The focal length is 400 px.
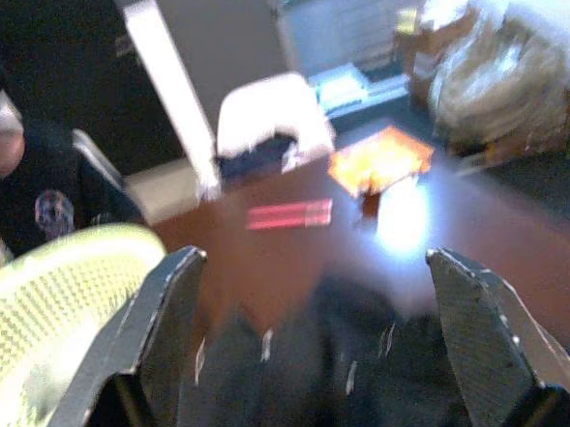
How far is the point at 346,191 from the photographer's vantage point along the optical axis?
26.42 inches

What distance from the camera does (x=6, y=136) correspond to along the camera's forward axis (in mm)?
796

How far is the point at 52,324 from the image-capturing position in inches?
20.61

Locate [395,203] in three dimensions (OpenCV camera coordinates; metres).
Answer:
(0.168, -0.016, 0.601)

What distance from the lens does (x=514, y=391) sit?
0.233 feet

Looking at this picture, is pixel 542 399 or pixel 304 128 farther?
pixel 304 128

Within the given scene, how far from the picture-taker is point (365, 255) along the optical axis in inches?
20.78

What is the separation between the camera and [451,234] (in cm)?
50.8

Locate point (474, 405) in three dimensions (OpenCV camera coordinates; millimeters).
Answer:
(41, 42, 85)

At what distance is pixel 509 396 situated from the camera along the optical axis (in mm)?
73

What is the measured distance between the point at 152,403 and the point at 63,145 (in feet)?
3.118

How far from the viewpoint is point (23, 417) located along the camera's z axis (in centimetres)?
45.5

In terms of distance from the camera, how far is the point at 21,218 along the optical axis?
2.777 ft

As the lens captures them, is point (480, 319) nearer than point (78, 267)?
Yes

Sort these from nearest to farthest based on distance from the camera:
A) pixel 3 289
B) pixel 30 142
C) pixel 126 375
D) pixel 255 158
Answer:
pixel 126 375
pixel 3 289
pixel 30 142
pixel 255 158

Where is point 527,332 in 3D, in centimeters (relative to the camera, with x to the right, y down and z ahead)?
(4.5, 2.2, 7.2)

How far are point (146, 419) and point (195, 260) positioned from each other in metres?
0.040

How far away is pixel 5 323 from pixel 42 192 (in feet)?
1.412

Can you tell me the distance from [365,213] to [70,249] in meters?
0.425

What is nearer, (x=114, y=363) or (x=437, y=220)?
(x=114, y=363)

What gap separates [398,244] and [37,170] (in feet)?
2.508

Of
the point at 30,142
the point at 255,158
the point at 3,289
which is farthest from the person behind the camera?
the point at 255,158

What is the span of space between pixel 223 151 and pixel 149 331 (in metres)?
1.098
